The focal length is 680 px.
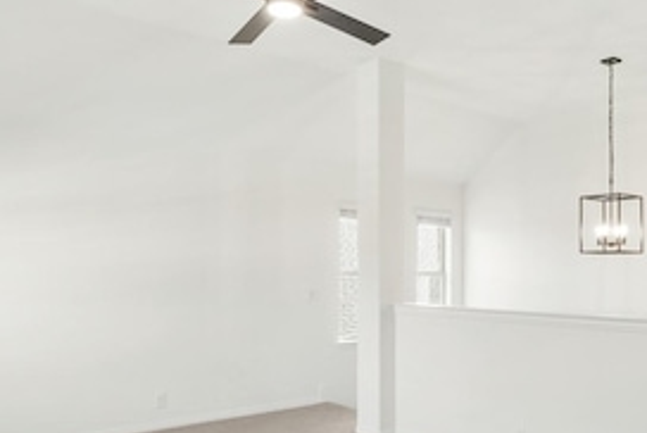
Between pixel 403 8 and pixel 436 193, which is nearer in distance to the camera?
pixel 403 8

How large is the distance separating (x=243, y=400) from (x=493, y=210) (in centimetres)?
356

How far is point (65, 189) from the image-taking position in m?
5.70

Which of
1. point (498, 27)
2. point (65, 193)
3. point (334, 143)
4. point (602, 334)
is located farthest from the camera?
point (334, 143)

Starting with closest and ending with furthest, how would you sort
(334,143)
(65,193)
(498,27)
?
(498,27), (65,193), (334,143)

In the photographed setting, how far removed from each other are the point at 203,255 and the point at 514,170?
11.8 feet

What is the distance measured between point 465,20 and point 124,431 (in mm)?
4199

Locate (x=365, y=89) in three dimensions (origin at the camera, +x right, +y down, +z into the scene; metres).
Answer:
(0.37, -1.03, 5.61)

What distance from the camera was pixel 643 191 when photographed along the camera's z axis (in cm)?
625

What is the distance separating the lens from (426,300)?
8256mm

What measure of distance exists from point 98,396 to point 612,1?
4.84m

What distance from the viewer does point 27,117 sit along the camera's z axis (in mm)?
5507

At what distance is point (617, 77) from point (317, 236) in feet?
10.6

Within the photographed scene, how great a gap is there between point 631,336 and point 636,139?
3.24 m

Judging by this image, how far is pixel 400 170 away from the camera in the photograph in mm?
5543

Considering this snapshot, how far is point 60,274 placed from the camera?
18.5 feet

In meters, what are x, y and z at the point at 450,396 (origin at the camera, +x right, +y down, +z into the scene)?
(0.95, 1.33, 4.91)

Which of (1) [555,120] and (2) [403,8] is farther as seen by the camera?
(1) [555,120]

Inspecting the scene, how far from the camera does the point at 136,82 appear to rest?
5.35 metres

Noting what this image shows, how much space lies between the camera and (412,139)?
728cm

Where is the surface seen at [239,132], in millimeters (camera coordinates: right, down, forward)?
(-708, -745, 6312)

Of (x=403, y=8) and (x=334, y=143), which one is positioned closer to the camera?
(x=403, y=8)

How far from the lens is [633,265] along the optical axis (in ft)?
20.8
